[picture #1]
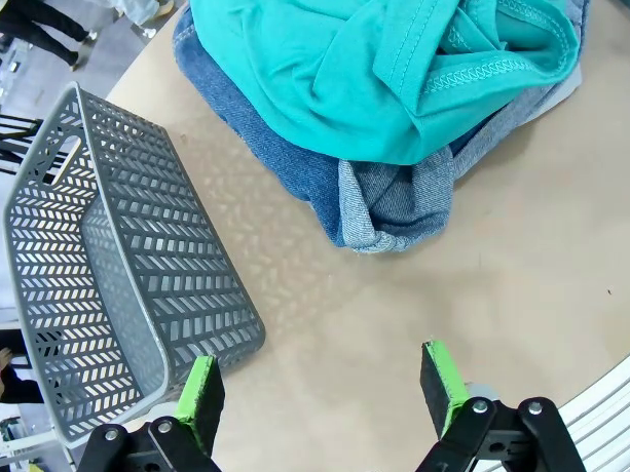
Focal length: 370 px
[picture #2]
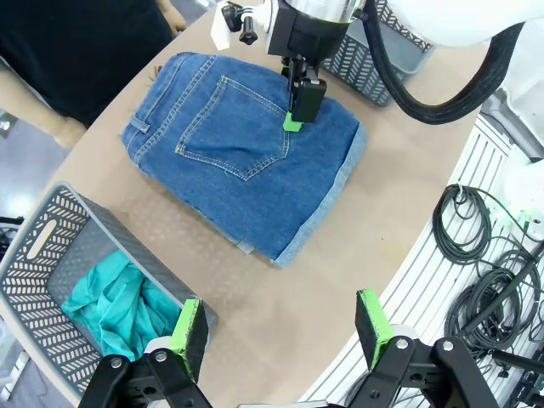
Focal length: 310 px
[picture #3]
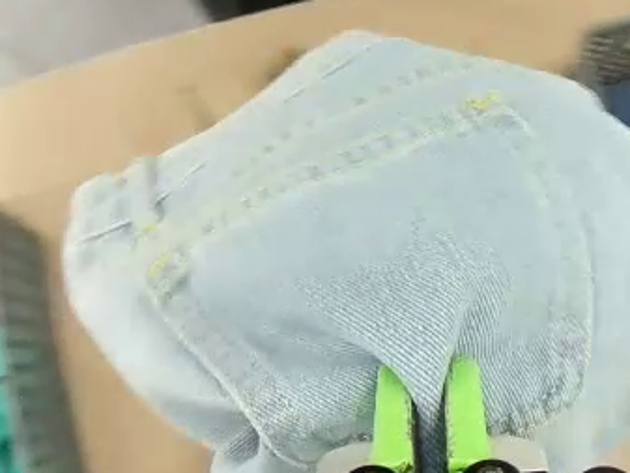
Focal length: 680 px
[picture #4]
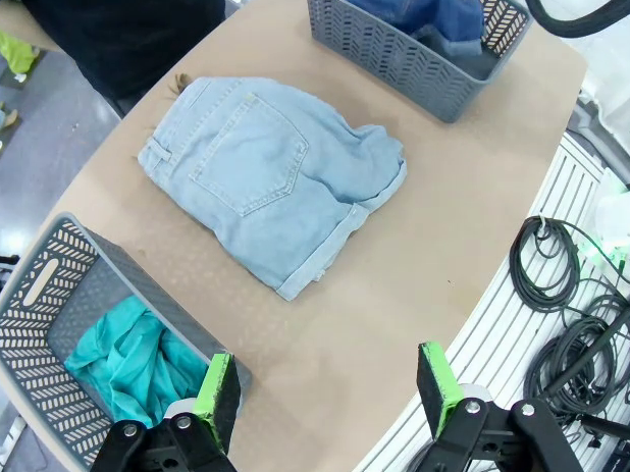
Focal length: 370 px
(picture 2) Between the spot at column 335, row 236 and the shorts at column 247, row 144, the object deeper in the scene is the spot at column 335, row 236.
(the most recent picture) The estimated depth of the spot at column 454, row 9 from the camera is 15.2 inches.
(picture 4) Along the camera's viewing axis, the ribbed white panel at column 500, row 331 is 23.3 inches out.
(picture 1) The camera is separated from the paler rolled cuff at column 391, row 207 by 8.2 inches.
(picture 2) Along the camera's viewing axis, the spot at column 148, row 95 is 16.7 inches out.
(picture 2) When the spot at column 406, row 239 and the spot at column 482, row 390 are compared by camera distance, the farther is the spot at column 406, row 239.
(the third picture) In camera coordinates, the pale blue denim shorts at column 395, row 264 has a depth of 5.4 inches.
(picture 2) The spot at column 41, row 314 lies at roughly 14.7 inches from the camera.
